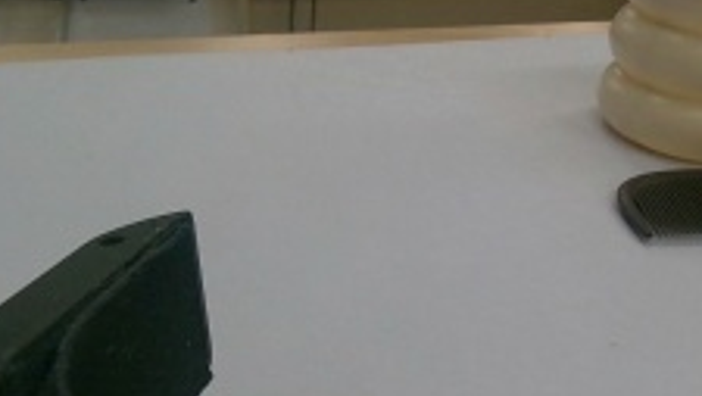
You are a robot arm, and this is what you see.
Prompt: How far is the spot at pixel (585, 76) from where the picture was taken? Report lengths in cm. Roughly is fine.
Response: About 44 centimeters

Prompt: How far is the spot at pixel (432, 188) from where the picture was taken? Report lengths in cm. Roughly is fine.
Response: About 31 centimeters

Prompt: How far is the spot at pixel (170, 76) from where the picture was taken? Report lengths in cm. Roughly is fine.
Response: About 42 centimeters

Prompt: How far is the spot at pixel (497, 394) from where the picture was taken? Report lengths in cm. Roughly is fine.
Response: About 20 centimeters

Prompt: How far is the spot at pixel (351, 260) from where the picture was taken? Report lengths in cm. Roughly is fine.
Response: About 26 centimeters

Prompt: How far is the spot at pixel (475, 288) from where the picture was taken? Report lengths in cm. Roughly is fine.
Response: About 24 centimeters

